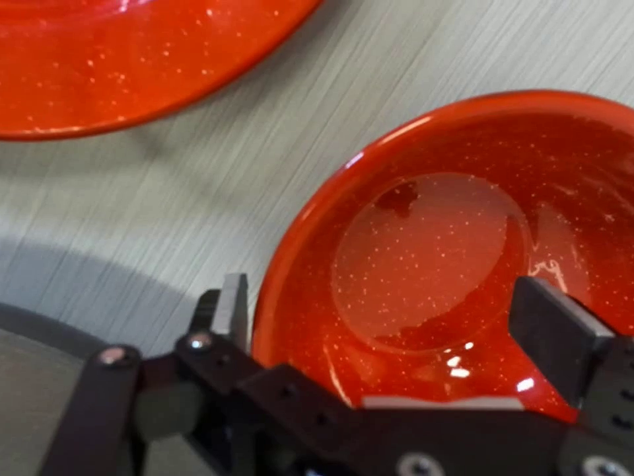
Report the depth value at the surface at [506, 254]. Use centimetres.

22.5 centimetres

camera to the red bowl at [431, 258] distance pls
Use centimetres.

22.0 centimetres

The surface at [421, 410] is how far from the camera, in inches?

3.9 inches

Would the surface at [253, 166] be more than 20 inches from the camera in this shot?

no

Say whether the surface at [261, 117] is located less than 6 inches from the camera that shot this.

no

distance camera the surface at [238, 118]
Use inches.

7.2 inches

